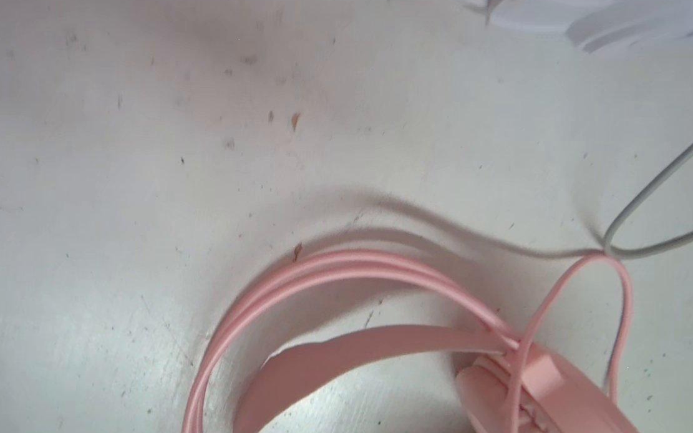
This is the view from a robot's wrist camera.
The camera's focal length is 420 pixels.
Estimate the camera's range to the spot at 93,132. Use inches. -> about 7.1 inches
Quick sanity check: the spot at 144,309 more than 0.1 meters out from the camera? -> yes
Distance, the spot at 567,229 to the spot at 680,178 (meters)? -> about 0.083 meters
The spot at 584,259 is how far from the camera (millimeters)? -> about 284 millimeters
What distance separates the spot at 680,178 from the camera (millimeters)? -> about 301 millimeters
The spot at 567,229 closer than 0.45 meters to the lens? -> yes
